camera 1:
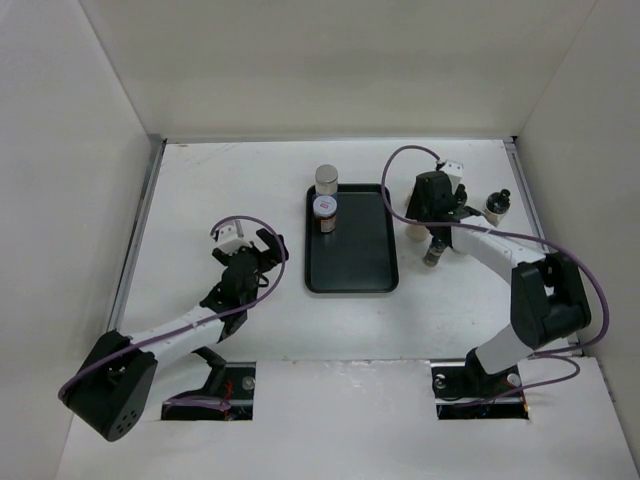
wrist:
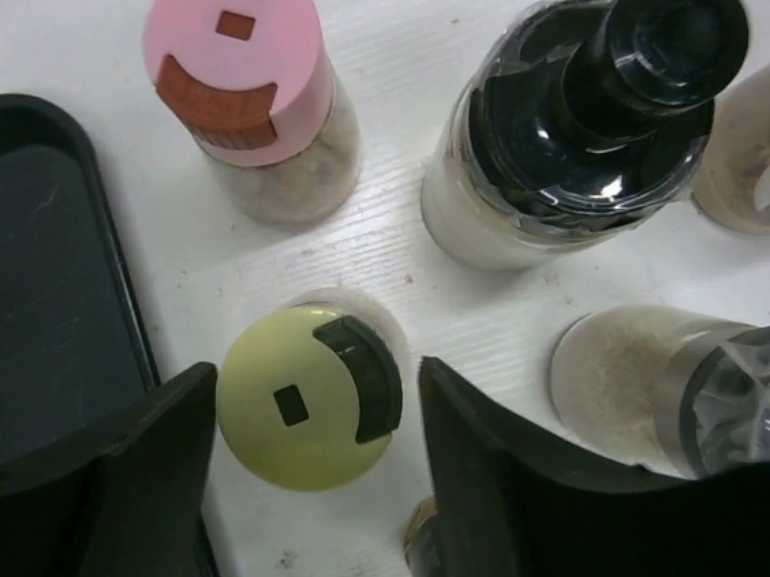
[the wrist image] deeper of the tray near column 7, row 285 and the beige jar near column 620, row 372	tray
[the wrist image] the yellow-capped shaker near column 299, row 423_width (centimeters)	4.6
